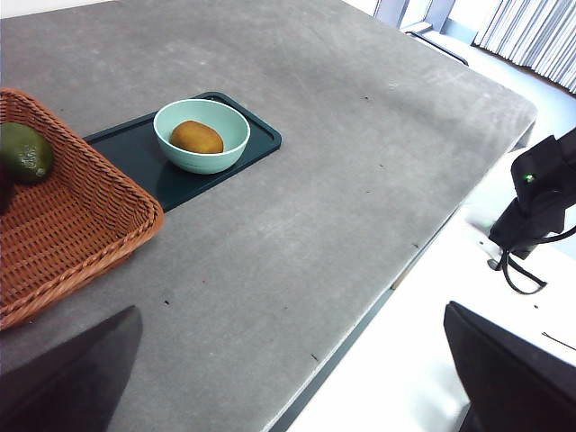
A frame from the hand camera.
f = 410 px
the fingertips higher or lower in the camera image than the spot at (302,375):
higher
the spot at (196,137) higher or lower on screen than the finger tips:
higher
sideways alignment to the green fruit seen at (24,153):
left by 28.6 centimeters
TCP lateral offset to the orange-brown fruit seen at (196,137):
left by 12.8 centimeters
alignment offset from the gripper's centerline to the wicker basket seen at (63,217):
left by 25.2 centimeters, down by 8.6 centimeters
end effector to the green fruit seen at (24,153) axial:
32.3 centimeters
